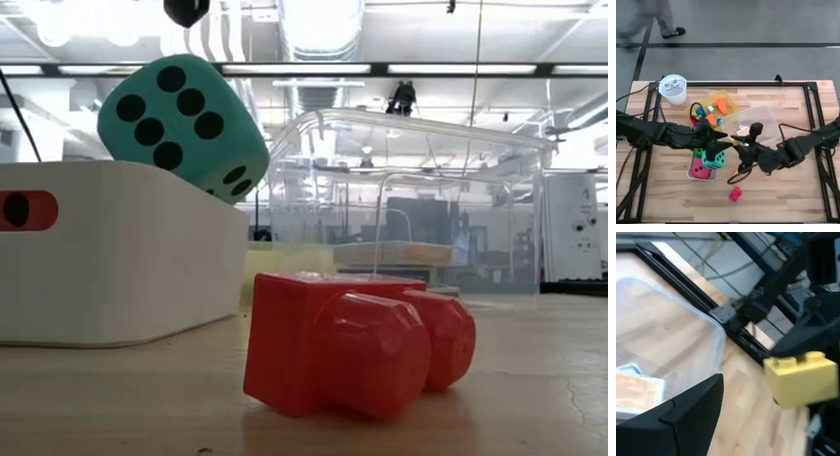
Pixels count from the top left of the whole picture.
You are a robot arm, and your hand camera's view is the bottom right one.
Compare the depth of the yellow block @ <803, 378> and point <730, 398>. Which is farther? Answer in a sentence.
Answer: Comparing point <730, 398> and the yellow block @ <803, 378>, the more distant object is point <730, 398>.
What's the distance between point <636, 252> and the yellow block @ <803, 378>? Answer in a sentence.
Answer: The actual distance between point <636, 252> and the yellow block @ <803, 378> is close to 707 mm.
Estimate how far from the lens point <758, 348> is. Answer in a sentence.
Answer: The range from the camera to point <758, 348> is 682 mm.
